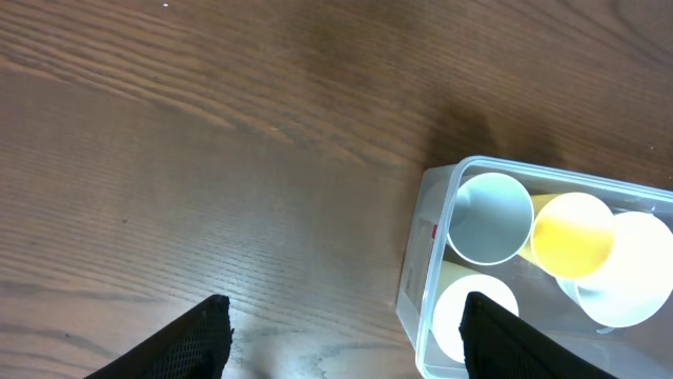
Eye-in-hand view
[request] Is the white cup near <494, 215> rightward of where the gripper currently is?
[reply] Yes
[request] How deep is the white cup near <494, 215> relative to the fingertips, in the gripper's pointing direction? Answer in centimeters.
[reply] 20.8 cm.
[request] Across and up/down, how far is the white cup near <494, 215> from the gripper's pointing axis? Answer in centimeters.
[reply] Right by 14.7 cm and down by 9.1 cm.
